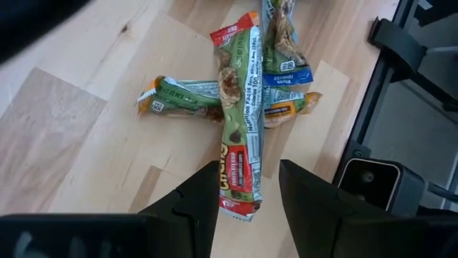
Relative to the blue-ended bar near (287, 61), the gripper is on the left.
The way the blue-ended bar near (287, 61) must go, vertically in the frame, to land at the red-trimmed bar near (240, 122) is down.
